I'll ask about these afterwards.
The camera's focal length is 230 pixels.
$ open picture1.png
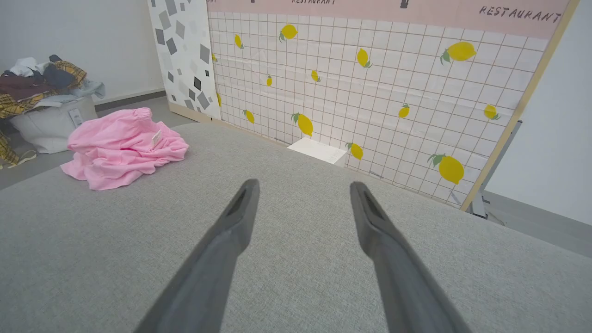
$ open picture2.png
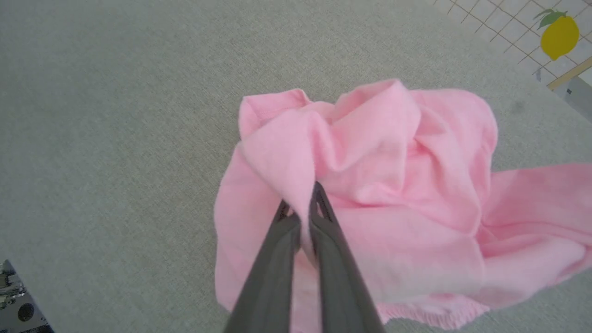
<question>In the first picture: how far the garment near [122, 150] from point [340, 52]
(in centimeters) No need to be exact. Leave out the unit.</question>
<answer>74</answer>
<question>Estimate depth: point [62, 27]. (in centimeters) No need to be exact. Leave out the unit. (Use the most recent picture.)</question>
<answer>20</answer>
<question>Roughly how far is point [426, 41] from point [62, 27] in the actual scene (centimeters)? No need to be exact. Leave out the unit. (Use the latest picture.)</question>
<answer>35</answer>
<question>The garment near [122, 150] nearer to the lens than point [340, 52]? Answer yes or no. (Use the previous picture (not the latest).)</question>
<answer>yes</answer>
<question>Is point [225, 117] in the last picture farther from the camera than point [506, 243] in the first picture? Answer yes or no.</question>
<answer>no</answer>
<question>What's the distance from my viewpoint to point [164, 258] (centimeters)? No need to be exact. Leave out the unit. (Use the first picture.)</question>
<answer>25</answer>
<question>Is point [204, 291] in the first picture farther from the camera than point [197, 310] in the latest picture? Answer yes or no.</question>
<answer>no</answer>
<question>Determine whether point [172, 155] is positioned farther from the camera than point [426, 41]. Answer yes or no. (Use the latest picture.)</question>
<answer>no</answer>
